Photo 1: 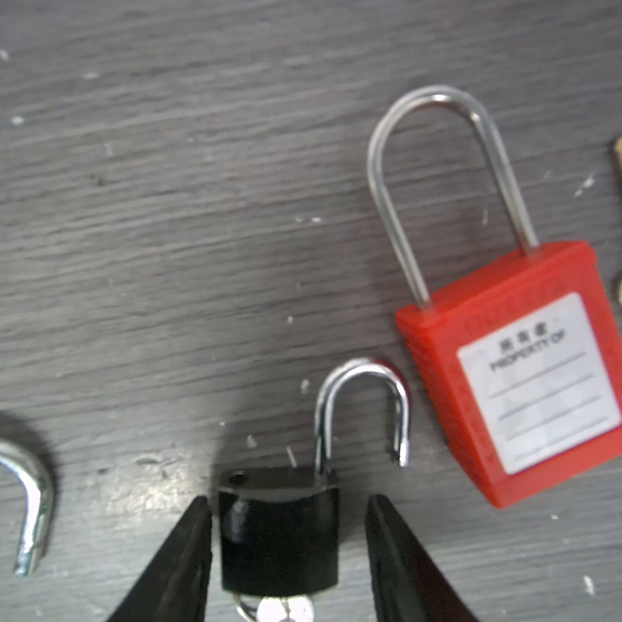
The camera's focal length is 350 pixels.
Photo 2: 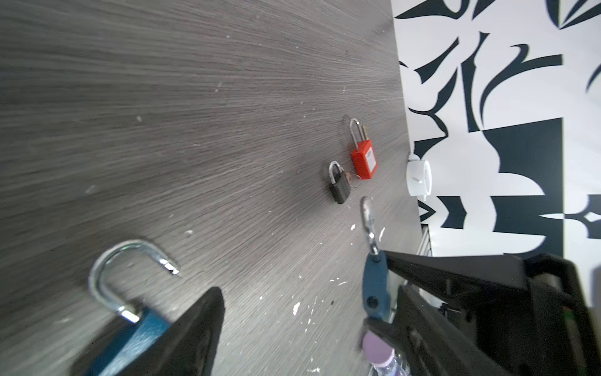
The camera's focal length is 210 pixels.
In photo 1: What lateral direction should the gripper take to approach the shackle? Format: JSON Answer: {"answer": "right"}
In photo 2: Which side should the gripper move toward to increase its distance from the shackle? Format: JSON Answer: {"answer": "right"}
